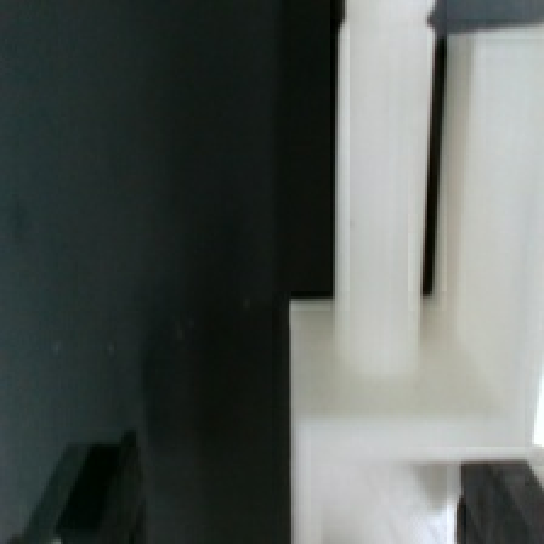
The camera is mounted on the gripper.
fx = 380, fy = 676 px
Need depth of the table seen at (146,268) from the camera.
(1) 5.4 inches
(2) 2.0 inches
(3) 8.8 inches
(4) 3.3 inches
(4) 3.3 inches

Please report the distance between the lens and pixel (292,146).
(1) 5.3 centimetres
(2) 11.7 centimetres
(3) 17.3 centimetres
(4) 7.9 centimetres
(4) 7.9 centimetres

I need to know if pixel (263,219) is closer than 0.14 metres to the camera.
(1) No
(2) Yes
(2) Yes

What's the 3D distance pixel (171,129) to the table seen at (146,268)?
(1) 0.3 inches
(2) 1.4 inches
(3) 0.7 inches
(3) 0.7 inches

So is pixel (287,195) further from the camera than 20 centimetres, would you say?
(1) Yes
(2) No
(2) No

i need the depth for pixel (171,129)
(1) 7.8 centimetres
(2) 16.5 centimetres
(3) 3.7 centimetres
(1) 7.8 centimetres

